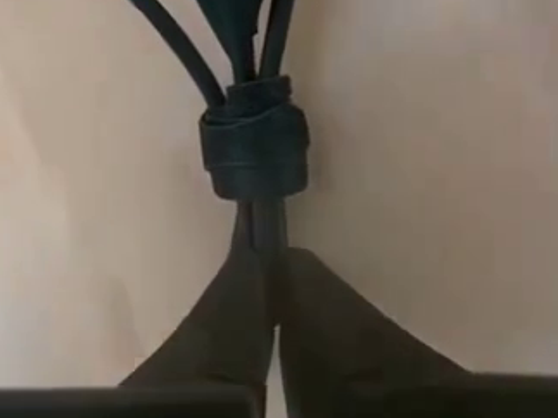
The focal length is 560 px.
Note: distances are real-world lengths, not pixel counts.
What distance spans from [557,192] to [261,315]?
50 millimetres

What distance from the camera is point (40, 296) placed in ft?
0.381

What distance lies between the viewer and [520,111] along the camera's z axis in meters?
0.090

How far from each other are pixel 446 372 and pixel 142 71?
0.233 ft

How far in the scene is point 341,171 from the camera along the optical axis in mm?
97

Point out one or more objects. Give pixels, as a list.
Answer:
- thin black bundled cable (251, 139)

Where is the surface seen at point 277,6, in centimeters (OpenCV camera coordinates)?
(0.0, -3.2, 8.8)

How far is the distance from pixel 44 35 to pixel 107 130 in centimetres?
2.3

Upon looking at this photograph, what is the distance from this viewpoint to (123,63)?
0.101 metres

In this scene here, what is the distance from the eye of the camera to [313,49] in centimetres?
9.4

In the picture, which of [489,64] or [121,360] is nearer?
[489,64]

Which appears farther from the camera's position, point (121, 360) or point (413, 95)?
point (121, 360)

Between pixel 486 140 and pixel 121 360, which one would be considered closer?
pixel 486 140

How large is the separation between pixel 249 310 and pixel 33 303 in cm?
6.3

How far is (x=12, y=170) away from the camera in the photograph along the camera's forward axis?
11.1cm

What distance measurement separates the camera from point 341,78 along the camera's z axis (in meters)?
0.094

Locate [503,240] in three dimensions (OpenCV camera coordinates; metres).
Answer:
(0.035, 0.005, 0.094)

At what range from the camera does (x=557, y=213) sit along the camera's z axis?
9.2 centimetres
